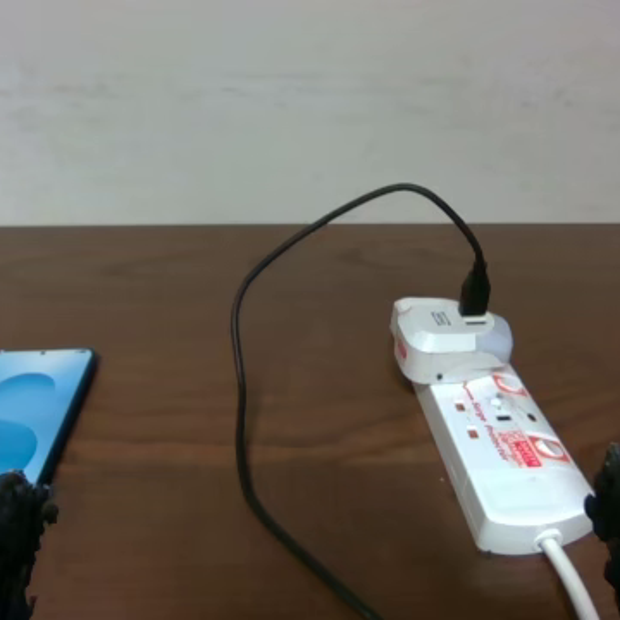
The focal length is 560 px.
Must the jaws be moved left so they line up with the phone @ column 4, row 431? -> Yes.
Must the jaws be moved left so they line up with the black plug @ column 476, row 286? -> No.
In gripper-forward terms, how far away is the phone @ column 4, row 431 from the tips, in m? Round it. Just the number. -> 0.20
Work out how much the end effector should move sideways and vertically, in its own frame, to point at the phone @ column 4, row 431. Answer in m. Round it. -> 0.17 left, 0.13 down
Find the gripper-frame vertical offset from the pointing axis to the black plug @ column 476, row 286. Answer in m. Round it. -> 0.06 down
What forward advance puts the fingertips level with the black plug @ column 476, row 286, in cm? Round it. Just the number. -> 25
